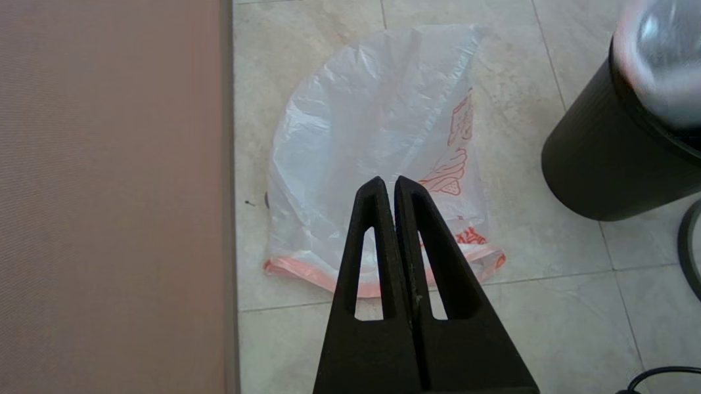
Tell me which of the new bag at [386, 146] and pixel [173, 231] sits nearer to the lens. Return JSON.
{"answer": "pixel [173, 231]"}

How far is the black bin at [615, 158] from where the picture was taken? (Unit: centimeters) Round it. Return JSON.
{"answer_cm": 56}

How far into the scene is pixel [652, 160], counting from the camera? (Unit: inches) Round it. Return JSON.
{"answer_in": 20}

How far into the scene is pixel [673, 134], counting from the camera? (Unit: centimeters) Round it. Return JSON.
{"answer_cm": 47}

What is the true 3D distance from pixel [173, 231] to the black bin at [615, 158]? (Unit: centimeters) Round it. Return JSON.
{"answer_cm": 55}

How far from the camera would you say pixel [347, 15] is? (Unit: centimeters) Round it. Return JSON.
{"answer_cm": 91}

